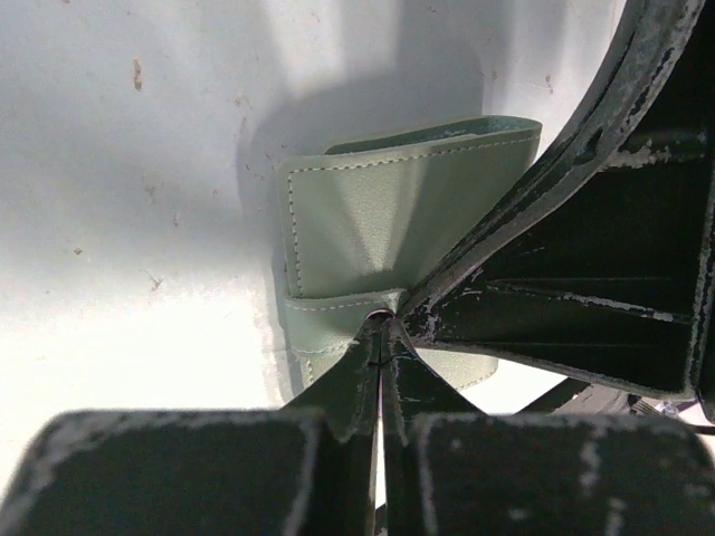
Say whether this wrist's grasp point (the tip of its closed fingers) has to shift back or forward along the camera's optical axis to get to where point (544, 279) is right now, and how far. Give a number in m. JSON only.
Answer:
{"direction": "back", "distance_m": 0.024}

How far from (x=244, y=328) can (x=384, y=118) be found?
2.96 inches

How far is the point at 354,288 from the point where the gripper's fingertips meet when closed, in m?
0.02

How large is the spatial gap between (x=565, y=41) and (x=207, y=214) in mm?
128

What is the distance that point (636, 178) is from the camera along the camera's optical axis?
10.3 centimetres

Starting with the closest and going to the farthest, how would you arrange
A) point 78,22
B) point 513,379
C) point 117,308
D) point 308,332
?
point 78,22, point 117,308, point 308,332, point 513,379

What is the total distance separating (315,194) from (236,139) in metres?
0.02

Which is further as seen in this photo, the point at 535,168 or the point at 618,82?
the point at 535,168

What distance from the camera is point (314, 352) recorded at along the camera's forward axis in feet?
0.50

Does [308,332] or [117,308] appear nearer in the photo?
[117,308]

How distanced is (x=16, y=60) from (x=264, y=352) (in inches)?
3.84

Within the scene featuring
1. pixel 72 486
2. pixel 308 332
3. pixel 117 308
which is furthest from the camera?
pixel 308 332

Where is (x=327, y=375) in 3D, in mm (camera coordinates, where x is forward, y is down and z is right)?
(99, 22, -6)

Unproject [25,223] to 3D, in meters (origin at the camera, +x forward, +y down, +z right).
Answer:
(0.107, -0.009, -0.071)

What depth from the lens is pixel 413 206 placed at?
0.14 metres

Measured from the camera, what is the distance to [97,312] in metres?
0.12

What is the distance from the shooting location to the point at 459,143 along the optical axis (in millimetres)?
133

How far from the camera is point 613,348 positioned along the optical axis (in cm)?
12.4

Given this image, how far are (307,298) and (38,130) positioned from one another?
0.245ft

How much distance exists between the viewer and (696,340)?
4.15 inches

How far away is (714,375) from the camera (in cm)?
10.0

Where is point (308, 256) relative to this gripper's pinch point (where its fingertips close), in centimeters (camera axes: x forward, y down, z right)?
(-1.4, -2.3, -2.1)

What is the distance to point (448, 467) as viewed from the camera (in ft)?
0.10

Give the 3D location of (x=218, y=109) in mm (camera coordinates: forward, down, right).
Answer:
(115, -37, -32)

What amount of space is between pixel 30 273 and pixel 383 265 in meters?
0.09

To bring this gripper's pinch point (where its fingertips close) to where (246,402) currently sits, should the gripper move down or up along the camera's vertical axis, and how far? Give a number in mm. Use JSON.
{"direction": "down", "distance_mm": 26}

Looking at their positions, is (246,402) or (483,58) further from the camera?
(246,402)
